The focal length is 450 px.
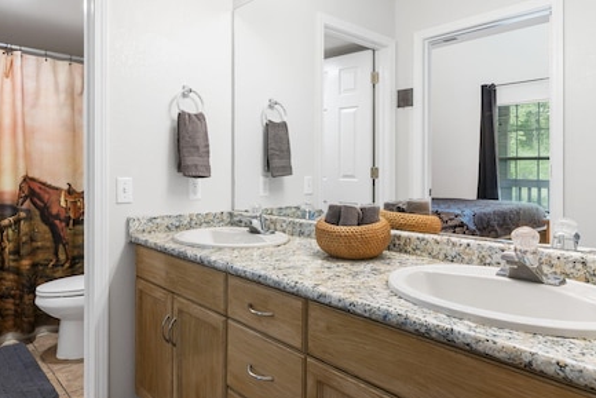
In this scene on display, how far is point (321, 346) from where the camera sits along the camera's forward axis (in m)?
1.12

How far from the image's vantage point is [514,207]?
4.22 ft

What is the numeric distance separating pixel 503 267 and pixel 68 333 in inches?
93.2

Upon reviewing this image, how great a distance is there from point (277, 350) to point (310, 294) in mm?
227

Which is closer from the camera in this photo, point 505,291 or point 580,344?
point 580,344

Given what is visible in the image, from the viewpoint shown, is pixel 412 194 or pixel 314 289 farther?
pixel 412 194

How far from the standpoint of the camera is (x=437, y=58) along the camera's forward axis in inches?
57.2

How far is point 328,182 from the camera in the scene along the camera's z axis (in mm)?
1904

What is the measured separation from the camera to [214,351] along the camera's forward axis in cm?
149

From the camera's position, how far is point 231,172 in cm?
225

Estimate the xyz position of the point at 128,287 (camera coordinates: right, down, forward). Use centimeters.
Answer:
(-74, 38, 197)

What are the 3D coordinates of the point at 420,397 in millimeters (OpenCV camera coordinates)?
(235, 381, 919)

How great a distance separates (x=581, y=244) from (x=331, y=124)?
1003 mm

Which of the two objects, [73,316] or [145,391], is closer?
[145,391]

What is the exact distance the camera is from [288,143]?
2070 millimetres

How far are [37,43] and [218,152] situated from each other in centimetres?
230

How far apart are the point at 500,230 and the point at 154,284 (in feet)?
4.18

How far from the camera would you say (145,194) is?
6.45 ft

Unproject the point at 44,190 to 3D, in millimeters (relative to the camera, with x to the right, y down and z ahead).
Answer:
(-1712, -58, 2959)

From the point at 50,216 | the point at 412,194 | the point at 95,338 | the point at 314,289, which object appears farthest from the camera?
the point at 50,216

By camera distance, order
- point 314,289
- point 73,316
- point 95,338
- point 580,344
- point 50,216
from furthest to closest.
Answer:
1. point 50,216
2. point 73,316
3. point 95,338
4. point 314,289
5. point 580,344

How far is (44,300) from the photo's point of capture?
2.50m

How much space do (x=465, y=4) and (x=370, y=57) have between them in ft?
1.31
